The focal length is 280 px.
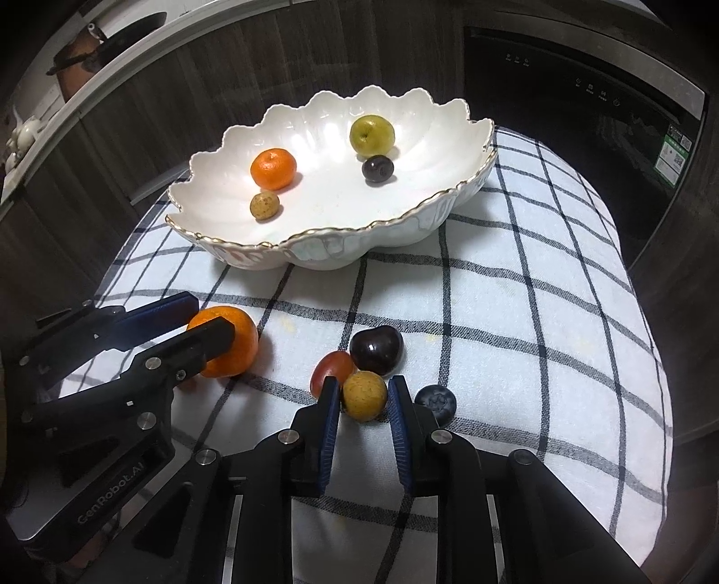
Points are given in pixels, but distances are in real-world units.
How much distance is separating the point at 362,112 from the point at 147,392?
33.7 cm

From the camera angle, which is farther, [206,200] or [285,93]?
[285,93]

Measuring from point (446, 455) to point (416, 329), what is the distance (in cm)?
9.7

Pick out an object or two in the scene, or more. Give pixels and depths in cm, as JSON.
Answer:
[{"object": "scalloped white bowl", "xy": [404, 234], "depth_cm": 14.5}, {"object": "small yellow-brown fruit", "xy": [364, 395], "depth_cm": 11.5}]

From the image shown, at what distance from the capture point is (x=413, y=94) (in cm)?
23.7

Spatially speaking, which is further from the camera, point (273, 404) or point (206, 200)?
point (206, 200)

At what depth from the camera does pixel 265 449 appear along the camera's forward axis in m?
0.071

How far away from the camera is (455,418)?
12.8 cm

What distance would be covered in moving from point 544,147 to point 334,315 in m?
0.358

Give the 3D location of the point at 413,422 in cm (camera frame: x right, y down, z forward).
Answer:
(1.6, 3.7, 8.6)

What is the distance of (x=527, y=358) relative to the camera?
136mm

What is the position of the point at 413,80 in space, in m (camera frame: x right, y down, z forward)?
(0.129, -0.596, 0.529)

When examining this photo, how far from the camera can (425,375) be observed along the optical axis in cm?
14.4

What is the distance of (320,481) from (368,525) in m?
0.068

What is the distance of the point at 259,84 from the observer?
1.474ft

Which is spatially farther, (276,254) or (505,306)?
(505,306)

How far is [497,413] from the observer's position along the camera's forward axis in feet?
0.409

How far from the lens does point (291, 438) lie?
77 mm
